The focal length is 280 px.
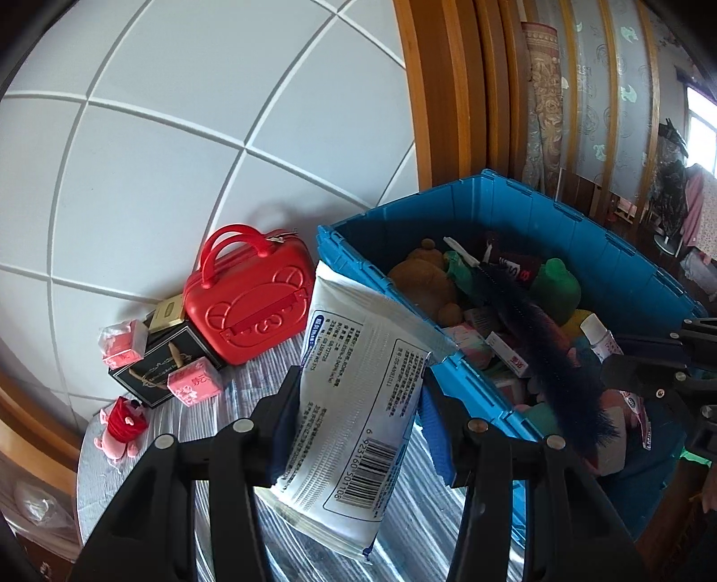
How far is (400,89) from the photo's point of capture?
1.920ft

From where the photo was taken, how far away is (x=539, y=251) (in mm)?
466

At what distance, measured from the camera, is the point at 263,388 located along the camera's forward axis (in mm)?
583

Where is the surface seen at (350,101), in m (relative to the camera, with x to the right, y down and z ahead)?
(-0.018, -0.503, 0.552)

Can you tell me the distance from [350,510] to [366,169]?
0.76 m

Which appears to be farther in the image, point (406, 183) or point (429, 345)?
point (406, 183)

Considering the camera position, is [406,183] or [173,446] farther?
[406,183]

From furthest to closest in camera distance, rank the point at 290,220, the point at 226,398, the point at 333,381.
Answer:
the point at 290,220
the point at 226,398
the point at 333,381

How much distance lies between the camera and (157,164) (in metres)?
0.41

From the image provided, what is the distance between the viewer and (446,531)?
12.54 inches

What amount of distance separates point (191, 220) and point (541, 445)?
0.68 meters

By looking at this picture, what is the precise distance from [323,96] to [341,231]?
0.38m

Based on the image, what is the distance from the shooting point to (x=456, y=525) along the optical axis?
322mm

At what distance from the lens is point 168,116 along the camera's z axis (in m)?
0.36

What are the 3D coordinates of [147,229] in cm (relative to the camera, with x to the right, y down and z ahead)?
(-47.3, -16.6, 47.0)

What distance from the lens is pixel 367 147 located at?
65.5 centimetres

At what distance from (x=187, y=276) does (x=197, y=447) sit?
0.65 meters

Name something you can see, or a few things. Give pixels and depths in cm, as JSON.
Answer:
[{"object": "dark feathery strip", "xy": [551, 358], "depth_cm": 27.5}, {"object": "red bear-embossed case", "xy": [251, 309], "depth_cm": 54.8}, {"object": "barcode", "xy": [367, 474], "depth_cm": 8.4}, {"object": "black gift box", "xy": [157, 372], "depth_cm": 52.4}]
